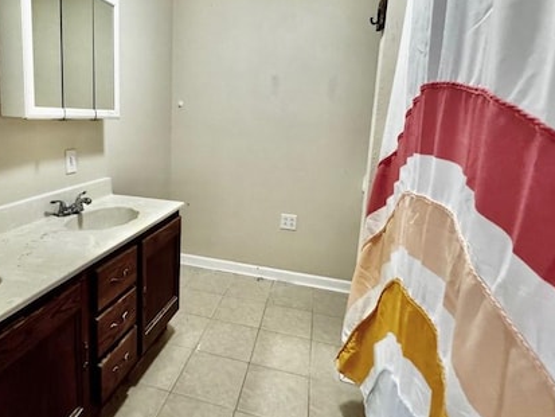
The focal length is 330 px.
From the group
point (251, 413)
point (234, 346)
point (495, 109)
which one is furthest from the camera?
point (234, 346)

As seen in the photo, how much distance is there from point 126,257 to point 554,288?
127 cm

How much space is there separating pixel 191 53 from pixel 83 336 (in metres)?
2.18

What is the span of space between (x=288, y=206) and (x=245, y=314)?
2.85 feet

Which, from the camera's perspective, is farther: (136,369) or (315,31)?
(315,31)

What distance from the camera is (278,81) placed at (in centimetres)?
247

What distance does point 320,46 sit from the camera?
7.79 ft

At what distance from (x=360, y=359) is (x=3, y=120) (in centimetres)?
177

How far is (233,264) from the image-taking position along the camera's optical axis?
2903mm

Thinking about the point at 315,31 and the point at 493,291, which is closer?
the point at 493,291

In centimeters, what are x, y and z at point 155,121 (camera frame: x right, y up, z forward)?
(-95, 67, 239)

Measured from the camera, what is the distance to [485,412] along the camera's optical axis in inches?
29.5

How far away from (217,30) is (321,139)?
46.3 inches

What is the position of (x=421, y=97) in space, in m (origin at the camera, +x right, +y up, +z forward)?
(0.42, 0.34, 1.06)

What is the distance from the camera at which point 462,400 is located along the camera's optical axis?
2.69ft

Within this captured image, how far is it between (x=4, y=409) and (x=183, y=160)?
2.11 metres

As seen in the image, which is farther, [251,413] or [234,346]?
[234,346]

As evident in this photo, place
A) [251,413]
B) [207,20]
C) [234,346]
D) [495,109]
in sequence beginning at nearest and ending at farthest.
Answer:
[495,109] < [251,413] < [234,346] < [207,20]

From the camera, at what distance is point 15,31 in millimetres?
1062

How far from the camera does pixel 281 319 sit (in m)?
2.36

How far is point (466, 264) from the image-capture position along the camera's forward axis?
31.2 inches

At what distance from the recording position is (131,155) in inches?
83.1

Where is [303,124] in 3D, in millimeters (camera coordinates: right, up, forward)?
(169, 651, 2538)
